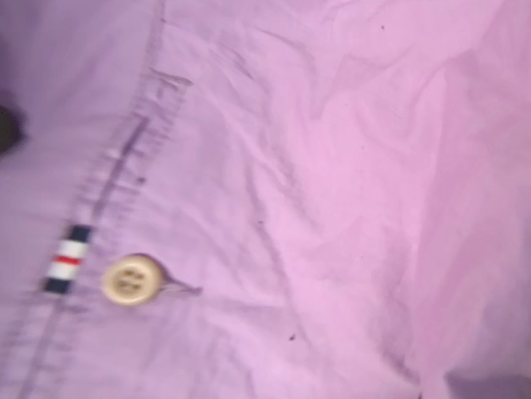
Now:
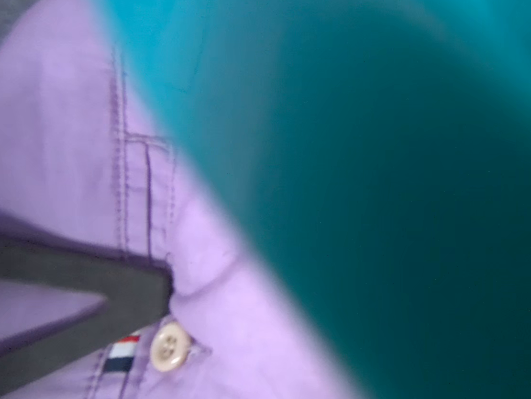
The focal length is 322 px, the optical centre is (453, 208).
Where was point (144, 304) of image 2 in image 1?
moved
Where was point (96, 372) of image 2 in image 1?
moved
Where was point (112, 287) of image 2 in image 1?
moved
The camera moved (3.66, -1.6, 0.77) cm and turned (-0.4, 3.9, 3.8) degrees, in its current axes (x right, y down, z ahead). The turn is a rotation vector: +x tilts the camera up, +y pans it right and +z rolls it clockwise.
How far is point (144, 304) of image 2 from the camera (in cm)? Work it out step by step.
In image 1: it moved, so can't triangulate
Depth ≈ 9.9 cm
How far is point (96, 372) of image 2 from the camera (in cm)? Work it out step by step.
In image 1: it moved, so can't triangulate
Depth ≈ 9.4 cm
